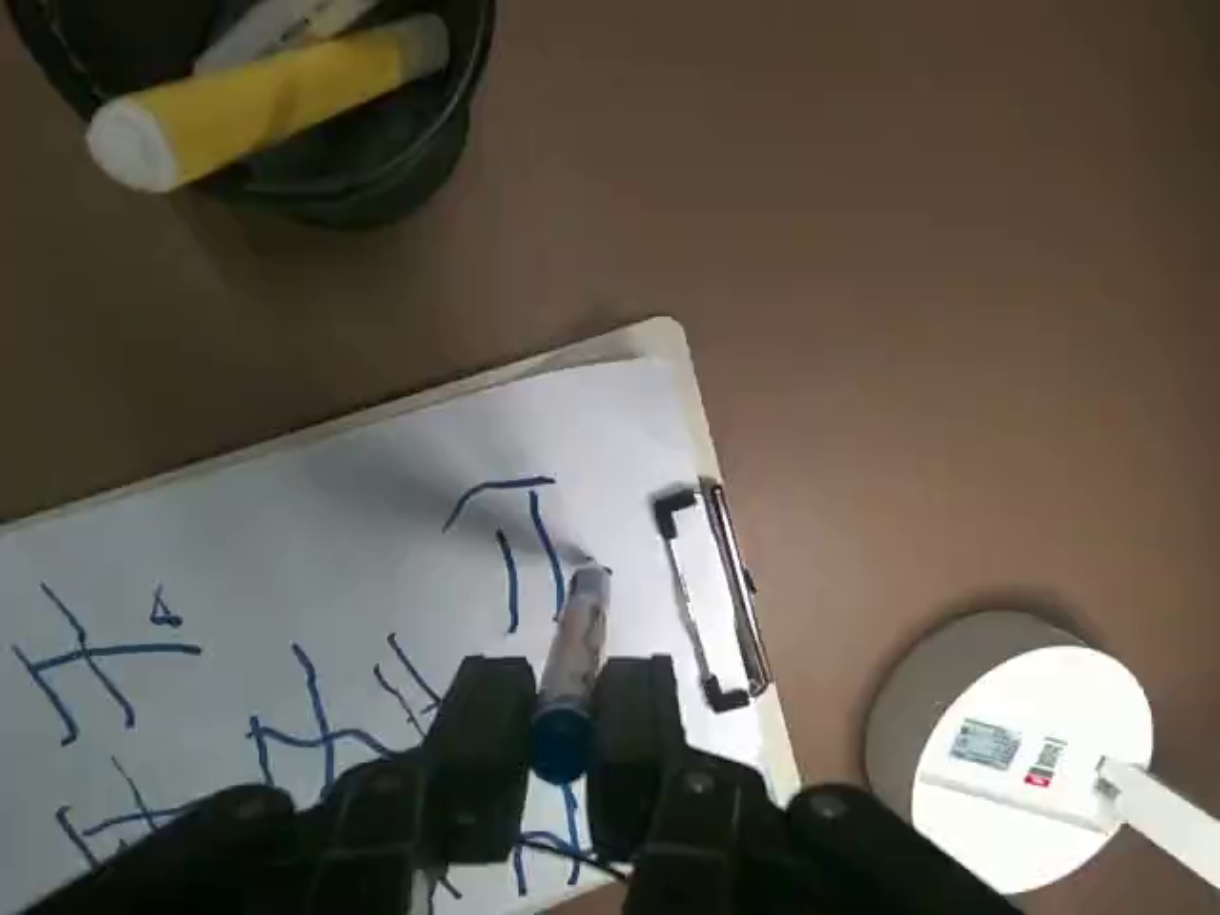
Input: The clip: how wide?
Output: 0.03 m
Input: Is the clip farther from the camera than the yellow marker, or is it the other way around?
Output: the clip
